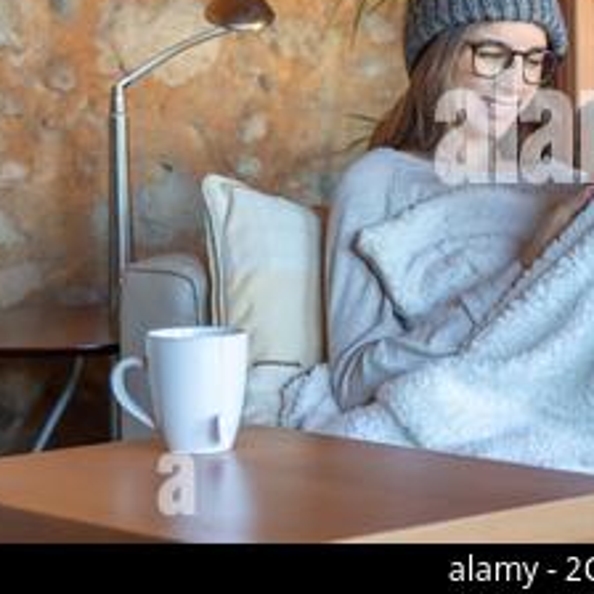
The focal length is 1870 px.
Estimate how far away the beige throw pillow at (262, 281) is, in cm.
221.5
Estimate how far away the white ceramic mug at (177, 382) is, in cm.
156.0
